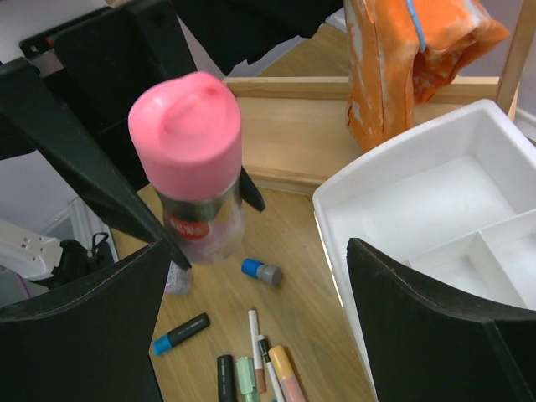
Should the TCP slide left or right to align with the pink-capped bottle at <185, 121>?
Left.
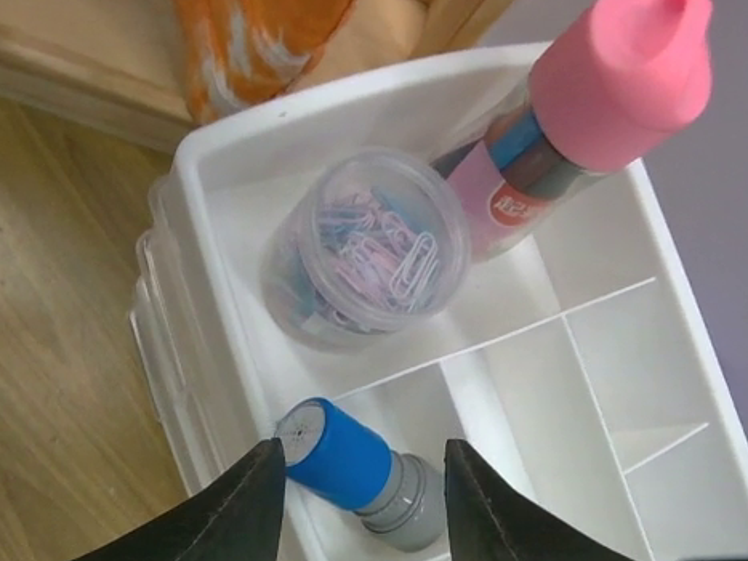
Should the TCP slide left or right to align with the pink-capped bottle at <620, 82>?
Right.
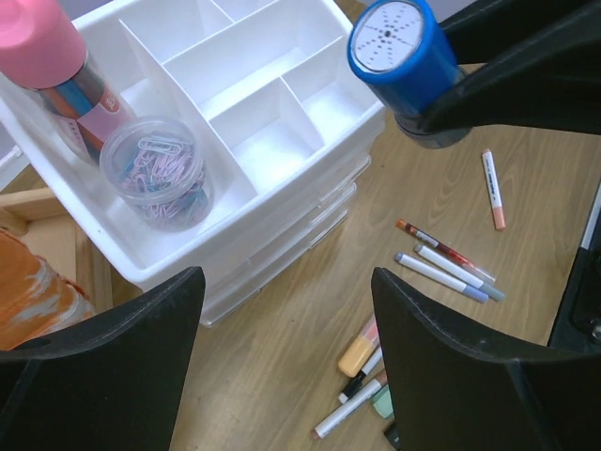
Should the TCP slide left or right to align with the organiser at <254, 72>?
Left.
